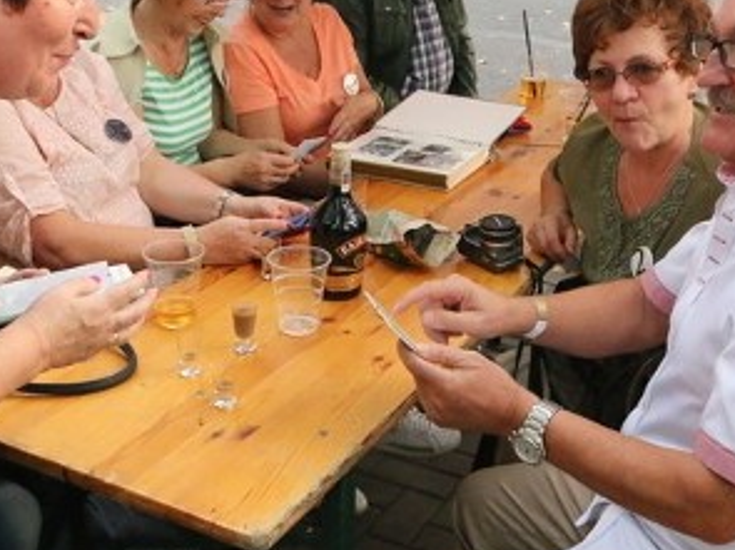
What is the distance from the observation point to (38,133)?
263 centimetres

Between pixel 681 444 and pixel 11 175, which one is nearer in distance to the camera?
pixel 681 444

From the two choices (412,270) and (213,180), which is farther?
(213,180)

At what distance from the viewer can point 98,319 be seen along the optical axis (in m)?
1.68

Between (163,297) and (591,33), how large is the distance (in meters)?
1.16

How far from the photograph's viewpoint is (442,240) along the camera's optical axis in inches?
104

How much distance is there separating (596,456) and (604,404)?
0.99 meters

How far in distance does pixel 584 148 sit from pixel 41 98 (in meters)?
1.59

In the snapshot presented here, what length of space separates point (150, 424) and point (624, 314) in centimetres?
102

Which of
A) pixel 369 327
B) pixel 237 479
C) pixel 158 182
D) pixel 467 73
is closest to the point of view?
pixel 237 479

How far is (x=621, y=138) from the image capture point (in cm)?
265

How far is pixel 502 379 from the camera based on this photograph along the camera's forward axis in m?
1.90

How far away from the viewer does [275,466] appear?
1876mm

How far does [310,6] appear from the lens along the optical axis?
3714 millimetres

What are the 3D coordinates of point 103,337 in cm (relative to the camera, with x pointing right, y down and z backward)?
(-40, 9, -172)

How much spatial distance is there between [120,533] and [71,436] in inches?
27.6

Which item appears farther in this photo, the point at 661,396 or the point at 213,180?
the point at 213,180

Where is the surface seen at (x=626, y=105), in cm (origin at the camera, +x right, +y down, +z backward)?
(59, -39, -258)

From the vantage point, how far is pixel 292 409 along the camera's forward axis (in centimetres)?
204

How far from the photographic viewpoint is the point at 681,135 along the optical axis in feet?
8.70

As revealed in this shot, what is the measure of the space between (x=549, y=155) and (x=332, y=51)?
0.84 meters

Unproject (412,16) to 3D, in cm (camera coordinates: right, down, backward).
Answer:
(17, -98, -422)

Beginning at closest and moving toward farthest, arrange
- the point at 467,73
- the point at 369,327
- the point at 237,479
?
1. the point at 237,479
2. the point at 369,327
3. the point at 467,73
